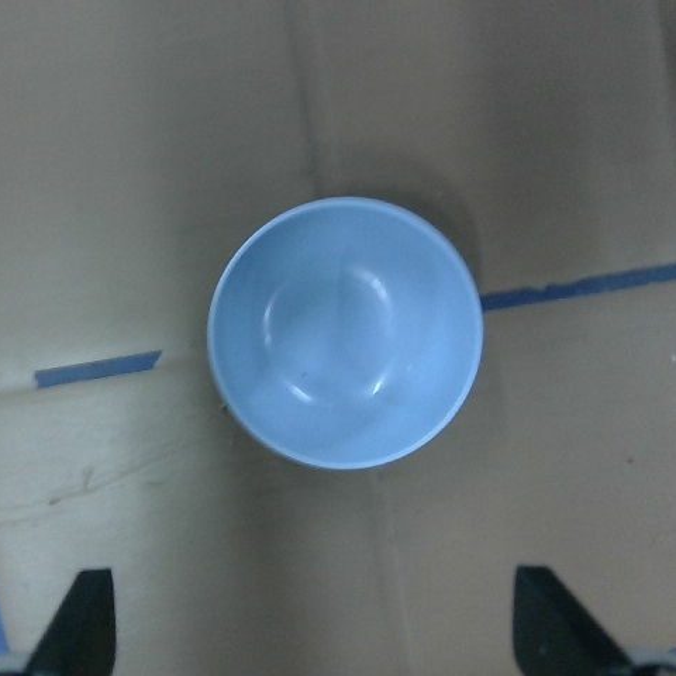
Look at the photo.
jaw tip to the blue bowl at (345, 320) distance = 0.220 m
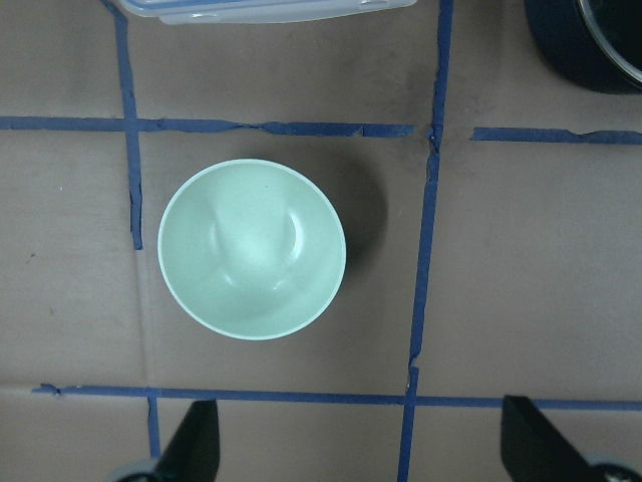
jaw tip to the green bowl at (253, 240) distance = 0.238 m
